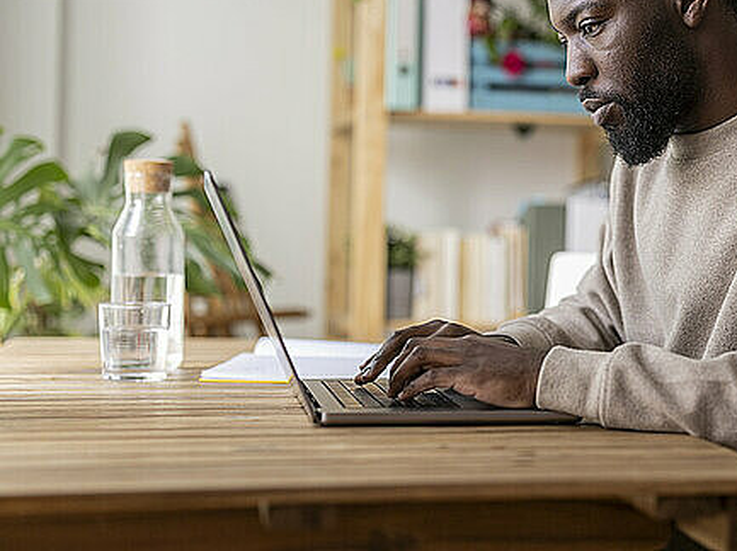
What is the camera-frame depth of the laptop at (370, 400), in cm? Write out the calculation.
Edge pixels: (202, 171), (573, 422)
Actual size parallel to the image plane ≈ 38.3 cm
Apparent size = √((573 - 202)² + (422 - 171)²) = 448 px
Focal length ≈ 1290 px
Depth = focal length × actual size / apparent size = 1290 × 38.3 / 448 = 110.3 cm
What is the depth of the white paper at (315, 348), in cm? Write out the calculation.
Edge pixels: (254, 346), (377, 350)
Actual size parallel to the image plane ≈ 16.0 cm
Apparent size = √((377 - 254)² + (350 - 346)²) = 123 px
Depth = focal length × actual size / apparent size = 1290 × 16.0 / 123 = 167.8 cm
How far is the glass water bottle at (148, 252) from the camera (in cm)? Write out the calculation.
Edge pixels: (169, 161), (169, 373)
Actual size parallel to the image plane ≈ 23.8 cm
Apparent size = 373 - 161 = 212 px
Depth = focal length × actual size / apparent size = 1290 × 23.8 / 212 = 144.8 cm
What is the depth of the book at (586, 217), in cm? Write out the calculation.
Edge pixels: (587, 183), (586, 253)
Actual size parallel to the image plane ≈ 15.9 cm
Apparent size = √((587 - 586)² + (253 - 183)²) = 70 px
Depth = focal length × actual size / apparent size = 1290 × 15.9 / 70 = 293.0 cm
